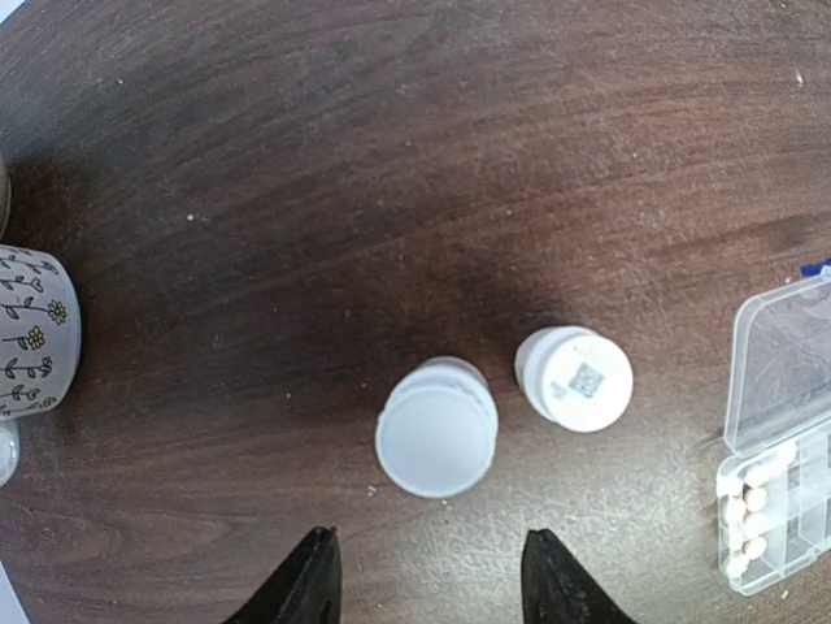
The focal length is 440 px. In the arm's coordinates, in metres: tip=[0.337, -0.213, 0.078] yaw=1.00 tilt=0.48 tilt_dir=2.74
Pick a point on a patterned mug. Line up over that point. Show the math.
Patterned mug: pixel (47, 299)
Where the gripper would land: (447, 473)
Gap right in the image ~ -0.183 m
Gap up in the image ~ 0.067 m
Image right, in the arm's axes = (cos(yaw), sin(yaw)) = (cos(1.00), sin(1.00)) = (0.540, 0.841)
Image up, in the arm's axes = (-sin(yaw), cos(yaw)) = (-0.841, 0.540)
Move = gap right * image right + gap up * image up = -0.183 * (0.540, 0.841) + 0.067 * (-0.841, 0.540) = (-0.155, -0.118) m
Target = tip + move = (0.337, -0.213) + (-0.155, -0.118) = (0.182, -0.331) m
Distance to move = sqrt((-0.155)**2 + (-0.118)**2) = 0.195 m
Lined up already (within 0.02 m)? 0.195 >= 0.02, so no
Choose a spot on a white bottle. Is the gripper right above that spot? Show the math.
White bottle: pixel (575, 377)
Where the gripper would land: (447, 473)
Gap right in the image ~ 0.035 m
Gap up in the image ~ 0.040 m
Image right, in the arm's axes = (cos(yaw), sin(yaw)) = (cos(1.00), sin(1.00)) = (0.540, 0.841)
Image up, in the arm's axes = (-sin(yaw), cos(yaw)) = (-0.841, 0.540)
Move = gap right * image right + gap up * image up = 0.035 * (0.540, 0.841) + 0.040 * (-0.841, 0.540) = (-0.015, 0.051) m
Target = tip + move = (0.337, -0.213) + (-0.015, 0.051) = (0.322, -0.162) m
Distance to move = sqrt((-0.015)**2 + 0.051**2) = 0.053 m
Lined up (within 0.02 m)? 0.053 >= 0.02, so no
